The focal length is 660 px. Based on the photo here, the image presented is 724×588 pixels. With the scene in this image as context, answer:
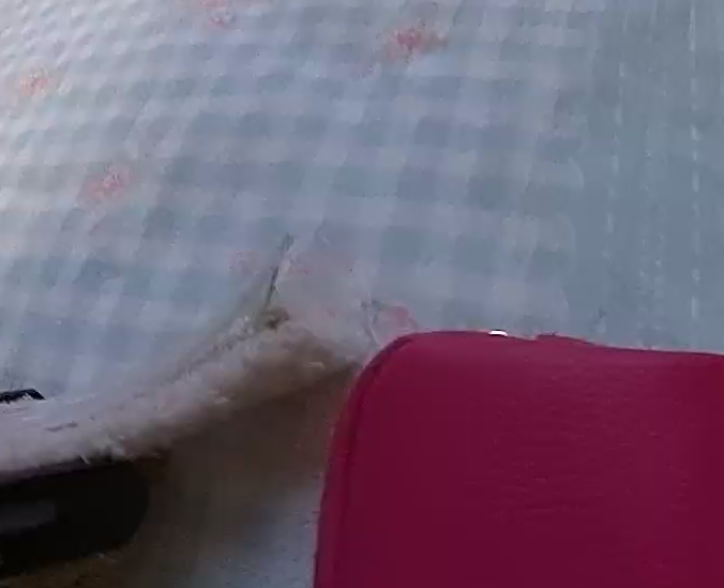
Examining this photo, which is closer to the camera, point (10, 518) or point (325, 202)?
point (10, 518)

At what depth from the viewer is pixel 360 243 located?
14.5cm

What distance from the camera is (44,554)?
105 millimetres

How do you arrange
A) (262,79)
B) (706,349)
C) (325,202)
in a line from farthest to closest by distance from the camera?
(262,79) > (325,202) > (706,349)

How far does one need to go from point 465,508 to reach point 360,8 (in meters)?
0.16

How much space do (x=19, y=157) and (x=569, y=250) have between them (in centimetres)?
18.5

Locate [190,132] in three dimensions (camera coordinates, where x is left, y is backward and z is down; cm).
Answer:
(5.0, -18.3, -4.8)

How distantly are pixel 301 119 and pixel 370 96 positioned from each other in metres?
0.02

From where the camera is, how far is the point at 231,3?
21.7cm

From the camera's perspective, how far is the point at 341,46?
7.31 inches

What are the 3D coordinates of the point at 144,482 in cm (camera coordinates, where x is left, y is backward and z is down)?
(4.5, -12.4, 3.5)

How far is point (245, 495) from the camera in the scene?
0.12 m

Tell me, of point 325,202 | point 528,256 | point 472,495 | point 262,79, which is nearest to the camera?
point 472,495

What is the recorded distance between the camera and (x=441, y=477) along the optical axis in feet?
0.29

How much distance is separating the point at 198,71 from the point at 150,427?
12.5 centimetres

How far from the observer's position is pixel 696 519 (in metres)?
0.07

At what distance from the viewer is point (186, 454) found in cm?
13.2

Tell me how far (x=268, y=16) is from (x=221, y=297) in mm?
109

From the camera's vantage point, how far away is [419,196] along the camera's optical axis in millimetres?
148

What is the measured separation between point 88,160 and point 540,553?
176 millimetres

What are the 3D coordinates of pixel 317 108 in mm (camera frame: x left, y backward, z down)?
(13, -173, -50)

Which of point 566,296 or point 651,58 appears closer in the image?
point 566,296

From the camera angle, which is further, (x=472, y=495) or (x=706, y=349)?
(x=706, y=349)
